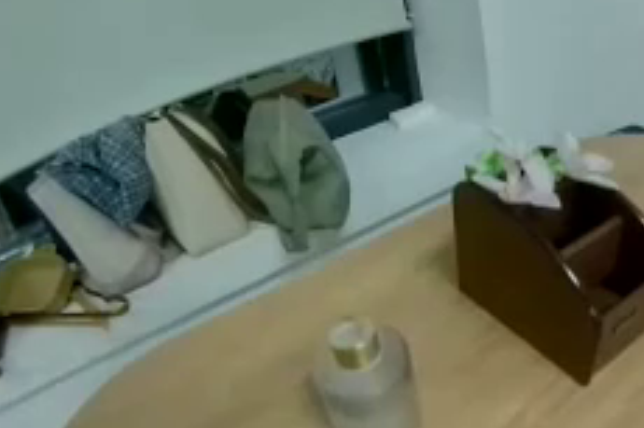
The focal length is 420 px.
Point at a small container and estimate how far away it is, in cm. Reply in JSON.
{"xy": [365, 384], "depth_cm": 24.7}
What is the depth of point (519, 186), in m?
0.30
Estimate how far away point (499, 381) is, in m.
0.31
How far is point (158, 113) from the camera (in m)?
0.77
